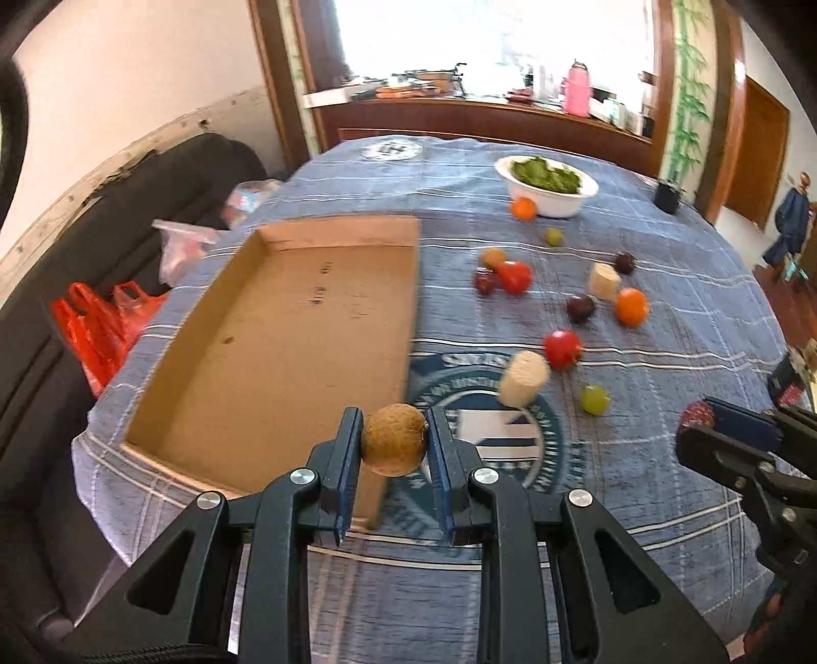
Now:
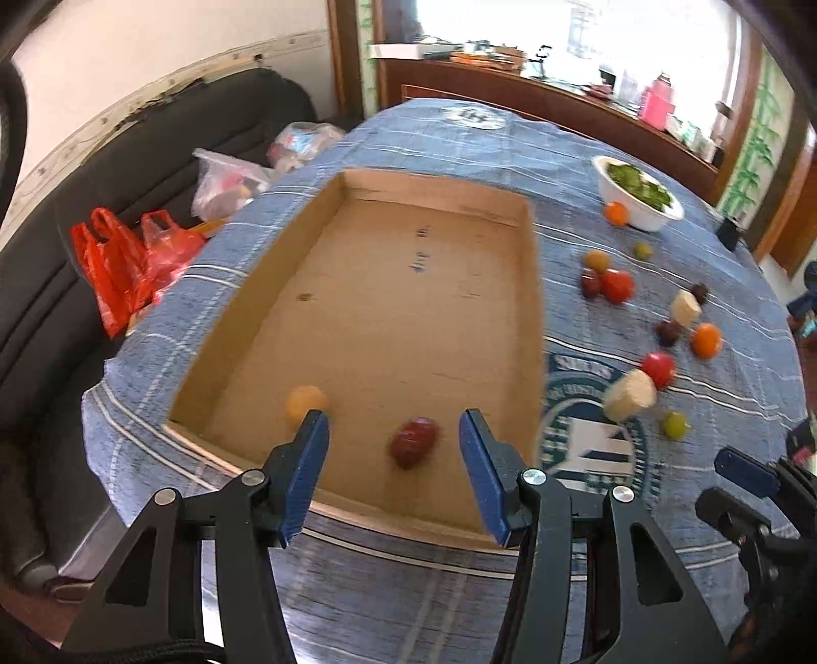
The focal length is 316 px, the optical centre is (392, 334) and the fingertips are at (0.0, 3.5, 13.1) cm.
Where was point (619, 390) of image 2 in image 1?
[507, 375]
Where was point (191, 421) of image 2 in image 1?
[147, 444]
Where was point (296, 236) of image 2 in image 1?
[220, 291]
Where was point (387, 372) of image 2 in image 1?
[288, 391]
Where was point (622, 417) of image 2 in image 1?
[519, 401]
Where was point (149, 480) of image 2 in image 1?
[118, 494]
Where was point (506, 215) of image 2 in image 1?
[400, 237]
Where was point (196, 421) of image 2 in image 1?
[151, 444]
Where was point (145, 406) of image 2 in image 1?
[115, 438]
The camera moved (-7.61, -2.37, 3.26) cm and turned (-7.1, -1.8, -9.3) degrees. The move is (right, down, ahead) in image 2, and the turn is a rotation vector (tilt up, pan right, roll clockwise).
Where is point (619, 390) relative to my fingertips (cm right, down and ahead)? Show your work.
In image 1: (507, 375)
Lens distortion: too large to triangulate
Depth ≈ 17.5 cm
Right of the camera ≈ 15.8 cm
Down from the camera ≈ 3.9 cm
From the fingertips = (right, down, depth) - fingertips = (15.8, 3.9, 17.5) - (0.0, 3.5, 13.1) = (15.8, 0.4, 4.4) cm
Would the fingertips close on that exact spot? no
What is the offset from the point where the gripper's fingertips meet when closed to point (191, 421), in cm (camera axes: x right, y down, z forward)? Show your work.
In image 1: (147, 444)
Lens distortion: too large to triangulate
Depth ≈ 17.0 cm
Right of the camera ≈ -13.2 cm
Down from the camera ≈ 5.7 cm
From the fingertips = (right, down, depth) - fingertips = (-13.2, 5.7, 17.0) - (0.0, 3.5, 13.1) = (-13.2, 2.2, 3.9) cm
Would the fingertips close on that exact spot? no
